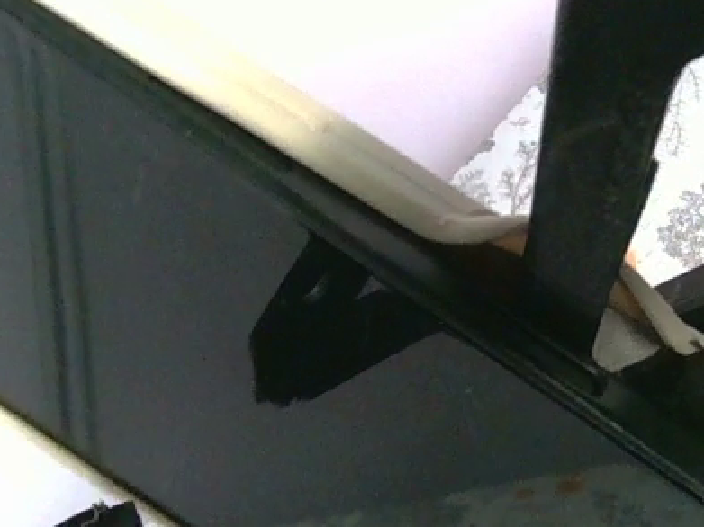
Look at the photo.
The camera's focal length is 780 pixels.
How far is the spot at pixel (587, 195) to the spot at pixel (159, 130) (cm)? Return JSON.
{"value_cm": 4.5}
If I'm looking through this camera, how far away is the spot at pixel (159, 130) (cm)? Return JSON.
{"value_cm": 8.5}
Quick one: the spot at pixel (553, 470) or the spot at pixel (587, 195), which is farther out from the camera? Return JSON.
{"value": "spot at pixel (553, 470)"}
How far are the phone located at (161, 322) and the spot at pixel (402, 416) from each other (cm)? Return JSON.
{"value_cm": 3.2}
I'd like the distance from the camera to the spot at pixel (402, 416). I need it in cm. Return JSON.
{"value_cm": 9.2}
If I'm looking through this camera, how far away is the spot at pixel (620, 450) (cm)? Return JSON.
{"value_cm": 8.2}
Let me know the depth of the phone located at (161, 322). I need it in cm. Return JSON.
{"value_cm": 10.1}
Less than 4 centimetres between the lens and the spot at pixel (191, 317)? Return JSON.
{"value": false}
